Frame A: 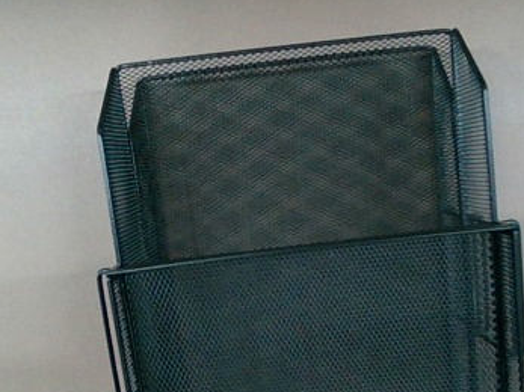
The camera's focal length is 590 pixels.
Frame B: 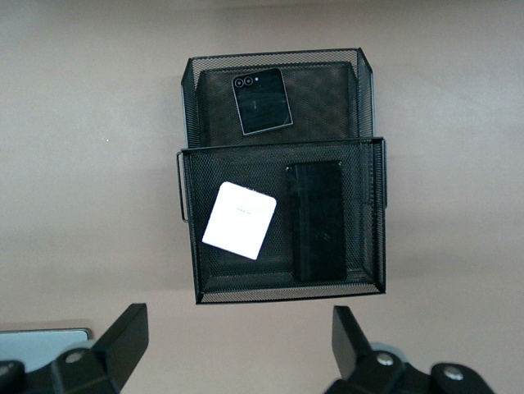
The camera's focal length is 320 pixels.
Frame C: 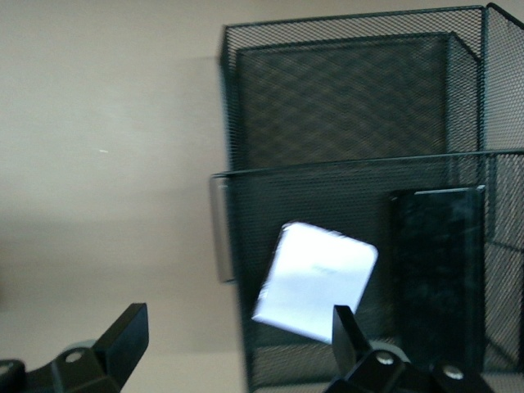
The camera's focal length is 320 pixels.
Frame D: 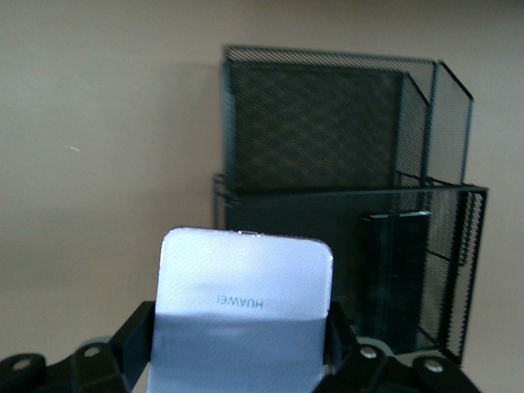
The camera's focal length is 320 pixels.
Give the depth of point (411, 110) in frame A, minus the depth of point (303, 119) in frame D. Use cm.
8.4 cm

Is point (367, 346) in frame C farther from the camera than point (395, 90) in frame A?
no

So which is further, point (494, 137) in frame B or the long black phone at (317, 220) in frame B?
point (494, 137) in frame B

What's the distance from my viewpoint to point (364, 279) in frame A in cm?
~48.0 cm

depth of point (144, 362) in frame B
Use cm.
~58.3 cm

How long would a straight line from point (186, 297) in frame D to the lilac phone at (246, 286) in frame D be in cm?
~2.6 cm

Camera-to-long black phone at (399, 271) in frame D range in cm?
~31.5 cm

